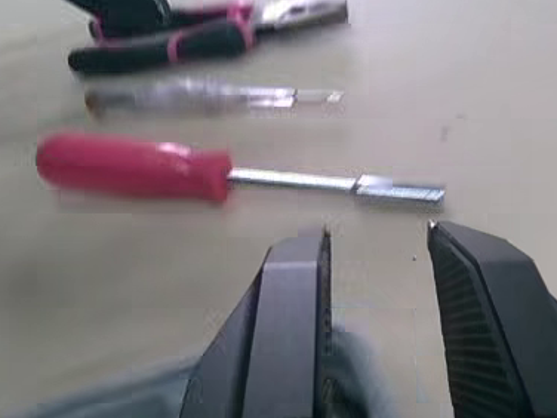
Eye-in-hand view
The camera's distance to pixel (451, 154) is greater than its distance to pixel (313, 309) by 166 mm.
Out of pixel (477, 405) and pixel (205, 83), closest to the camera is pixel (477, 405).
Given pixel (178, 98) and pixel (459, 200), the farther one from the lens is pixel (178, 98).
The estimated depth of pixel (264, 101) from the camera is 283 mm.
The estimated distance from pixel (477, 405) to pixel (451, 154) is 180 mm.
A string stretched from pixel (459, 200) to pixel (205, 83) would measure 138 mm.
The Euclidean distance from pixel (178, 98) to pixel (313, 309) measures 230 mm.
